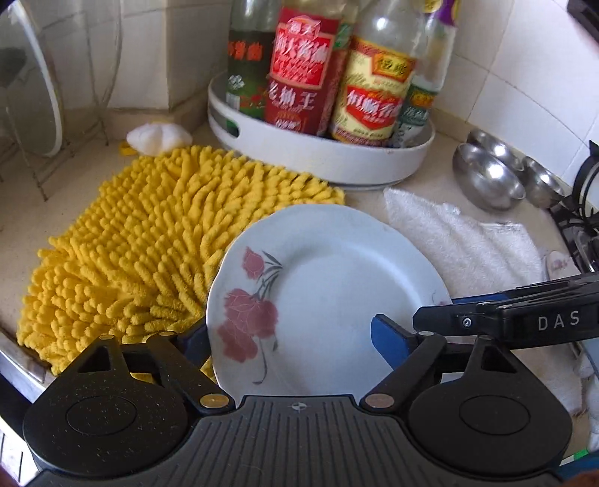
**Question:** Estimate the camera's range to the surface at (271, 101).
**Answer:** 8.2 inches

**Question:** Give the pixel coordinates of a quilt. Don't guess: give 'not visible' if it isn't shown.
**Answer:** not visible

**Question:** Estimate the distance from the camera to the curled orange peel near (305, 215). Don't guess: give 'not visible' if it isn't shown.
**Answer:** not visible

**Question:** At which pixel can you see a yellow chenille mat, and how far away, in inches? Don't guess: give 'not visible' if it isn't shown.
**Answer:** (131, 244), 6.5 inches

